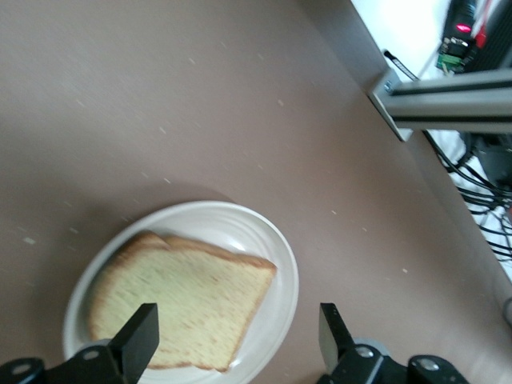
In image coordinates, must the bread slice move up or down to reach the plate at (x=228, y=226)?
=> Up.
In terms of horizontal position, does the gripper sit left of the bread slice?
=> Nope.
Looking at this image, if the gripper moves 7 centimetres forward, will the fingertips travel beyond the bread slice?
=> Nope.
